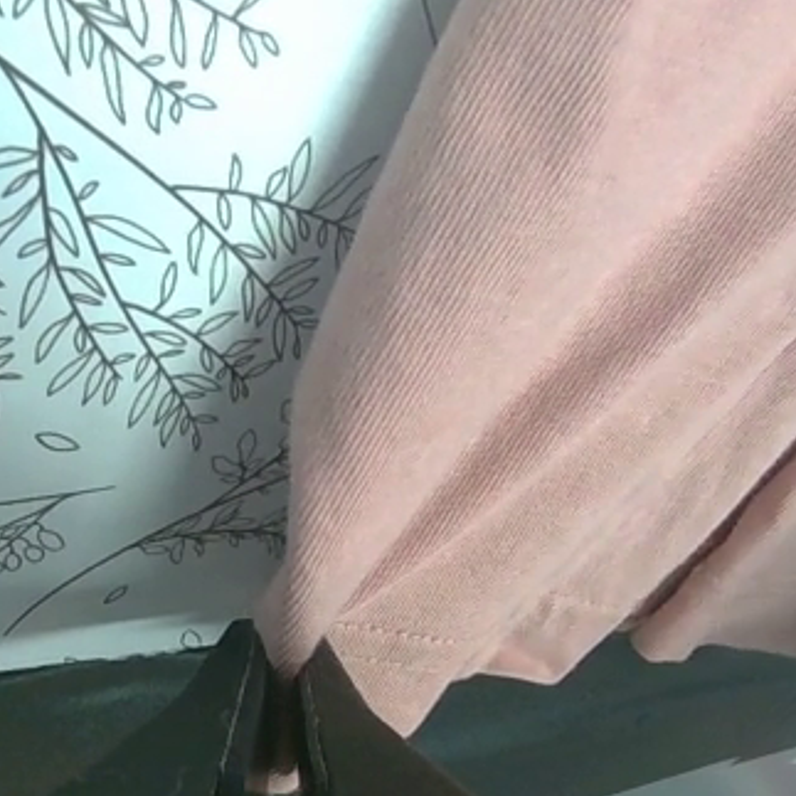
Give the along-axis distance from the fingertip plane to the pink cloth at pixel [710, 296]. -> about 3.6 cm
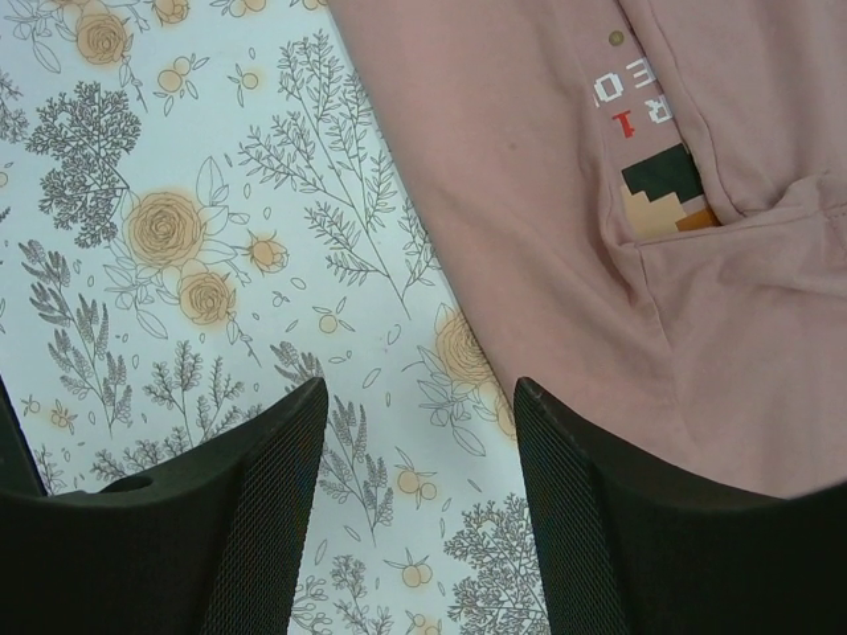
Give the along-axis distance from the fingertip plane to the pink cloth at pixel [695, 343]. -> about 6.9 cm
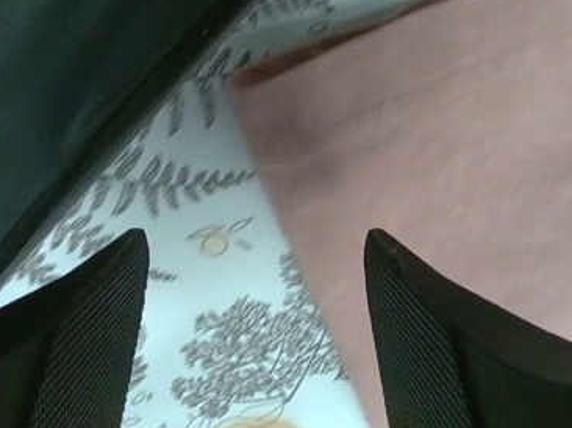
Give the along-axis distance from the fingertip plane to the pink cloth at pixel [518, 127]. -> about 3.8 cm
